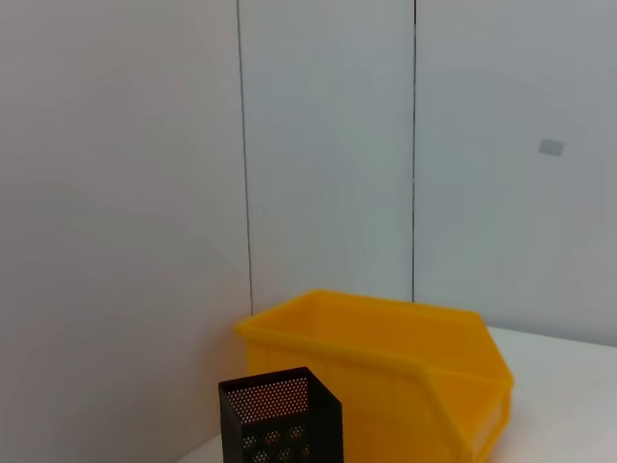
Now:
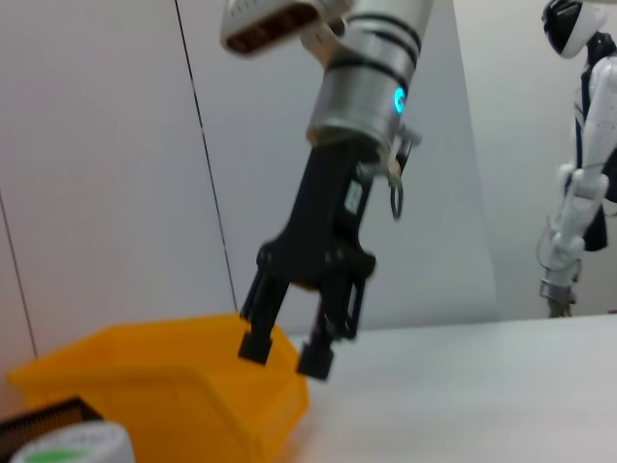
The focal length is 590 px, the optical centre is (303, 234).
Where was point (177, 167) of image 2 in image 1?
[385, 135]
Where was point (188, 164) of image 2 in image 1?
[395, 133]
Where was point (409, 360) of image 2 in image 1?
[608, 385]
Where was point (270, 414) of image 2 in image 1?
[481, 427]
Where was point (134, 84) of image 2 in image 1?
[363, 49]
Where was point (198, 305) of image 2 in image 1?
[381, 274]
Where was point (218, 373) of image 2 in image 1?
[416, 361]
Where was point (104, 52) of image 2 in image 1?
[343, 15]
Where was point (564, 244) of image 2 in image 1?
out of view
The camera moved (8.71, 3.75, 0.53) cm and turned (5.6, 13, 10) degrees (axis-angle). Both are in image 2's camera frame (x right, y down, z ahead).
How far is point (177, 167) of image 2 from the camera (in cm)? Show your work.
Match in image 1: (385, 135)
Lens distortion: small
Without the rotation = (385, 135) rotated by (-5.6, -13, -10) degrees = (238, 193)
Shift in x = 238 - 177 = 61 px
Pixels from centre = 238 - 303 = -65 px
Depth = (focal length * move right - pixels from centre * move ahead) / shift = (590 * 8.71 - (-65) * 0.53) / 61 = (5138.9 - (-34.45)) / 61 = 5173.35 / 61 = 84.8 cm
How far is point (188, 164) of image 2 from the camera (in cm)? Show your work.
Match in image 1: (395, 133)
Lens distortion: small
Without the rotation = (395, 133) rotated by (-5.6, -13, -10) degrees = (247, 189)
Shift in x = 247 - 188 = 59 px
Pixels from centre = 247 - 303 = -56 px
Depth = (focal length * move right - pixels from centre * move ahead) / shift = (590 * 8.71 - (-56) * 0.53) / 59 = (5138.9 - (-29.68)) / 59 = 5168.58 / 59 = 87.6 cm
